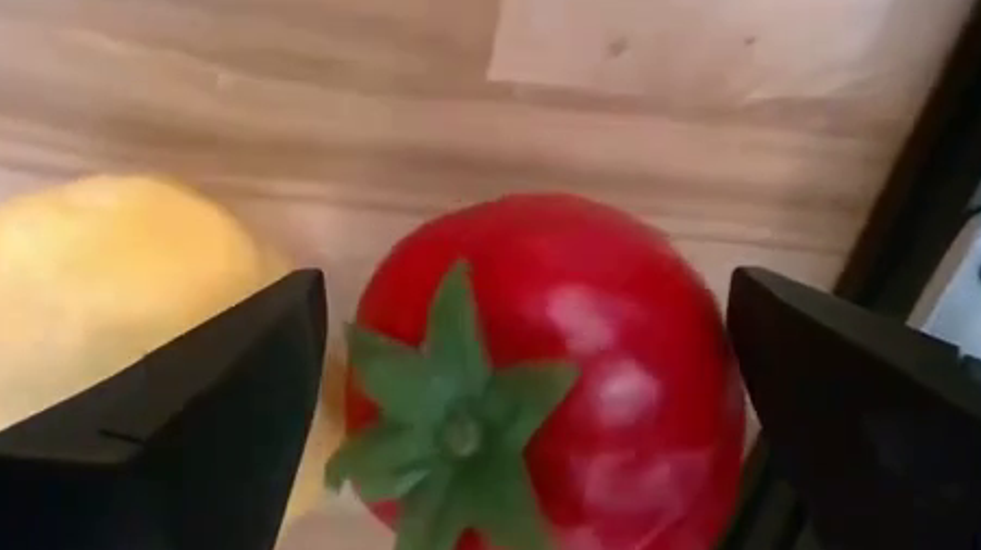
<question>How far is it from the fingertips to the green calyx seen at (549,383)?
(A) 4 cm
(B) 2 cm</question>
<answer>(B)</answer>
